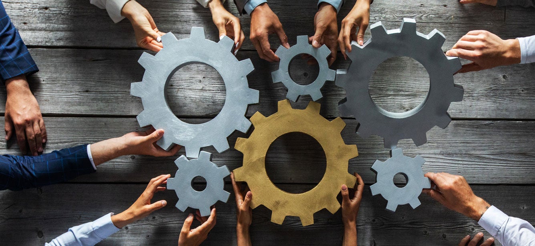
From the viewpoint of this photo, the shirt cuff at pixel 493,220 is 99.9 cm away.
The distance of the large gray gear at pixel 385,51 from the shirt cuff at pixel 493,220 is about 50.6 cm.
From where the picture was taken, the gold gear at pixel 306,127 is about 99.9 cm away.
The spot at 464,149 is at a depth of 111.1 cm.
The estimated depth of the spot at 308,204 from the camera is 100.2 cm.
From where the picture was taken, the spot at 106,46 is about 110.4 cm away.
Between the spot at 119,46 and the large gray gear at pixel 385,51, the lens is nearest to the large gray gear at pixel 385,51.
